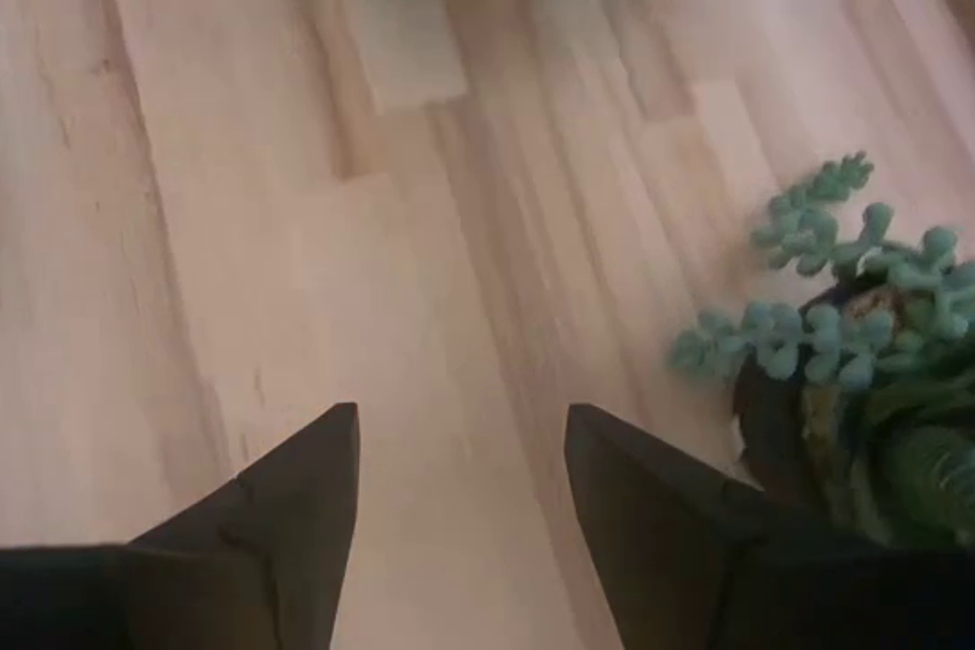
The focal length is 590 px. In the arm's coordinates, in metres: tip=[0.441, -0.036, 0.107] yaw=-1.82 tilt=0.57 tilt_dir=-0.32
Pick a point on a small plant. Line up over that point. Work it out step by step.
Small plant: pixel (851, 343)
Going straight down, the gripper lands at: (427, 441)
Gap right in the picture ~ 0.117 m
Gap up in the picture ~ 0.026 m
Picture right, in the arm's axes = (cos(yaw), sin(yaw)) = (cos(-1.82), sin(-1.82)) = (-0.247, -0.969)
Picture up, in the arm's axes = (-sin(yaw), cos(yaw)) = (0.969, -0.247)
Move = gap right * picture right + gap up * picture up = 0.117 * (-0.247, -0.969) + 0.026 * (0.969, -0.247) = (-0.004, -0.120) m
Target = tip + move = (0.441, -0.036) + (-0.004, -0.120) = (0.437, -0.156) m
Distance to move = sqrt((-0.004)**2 + (-0.120)**2) = 0.120 m
Lined up before moving (within 0.02 m)? 0.120 >= 0.02, so no
